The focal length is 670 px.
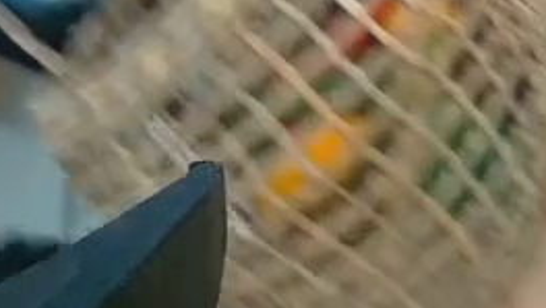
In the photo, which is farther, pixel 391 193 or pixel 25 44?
pixel 25 44

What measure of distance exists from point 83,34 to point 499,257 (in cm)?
36.0

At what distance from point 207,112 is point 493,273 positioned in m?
0.19

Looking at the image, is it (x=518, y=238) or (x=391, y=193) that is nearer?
(x=391, y=193)

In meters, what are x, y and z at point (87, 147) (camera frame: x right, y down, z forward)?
(-0.091, -0.004, 0.347)

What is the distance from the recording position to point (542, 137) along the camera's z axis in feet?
1.20

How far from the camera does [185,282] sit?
0.286ft

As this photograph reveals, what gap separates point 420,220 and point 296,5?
124 mm

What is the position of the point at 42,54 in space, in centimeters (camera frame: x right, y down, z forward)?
(-16.2, -7.2, 48.9)

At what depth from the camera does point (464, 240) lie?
347 millimetres

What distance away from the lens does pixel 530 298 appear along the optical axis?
0.37m

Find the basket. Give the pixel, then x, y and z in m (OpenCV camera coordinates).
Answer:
(334, 91), at (0.029, -0.030, 0.316)

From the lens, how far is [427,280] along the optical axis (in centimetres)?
36.4

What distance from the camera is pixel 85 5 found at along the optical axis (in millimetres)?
558

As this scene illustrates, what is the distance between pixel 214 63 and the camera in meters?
0.32

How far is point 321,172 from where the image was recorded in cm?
32.4

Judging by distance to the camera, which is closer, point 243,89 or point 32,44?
point 243,89

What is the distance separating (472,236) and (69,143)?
0.697ft
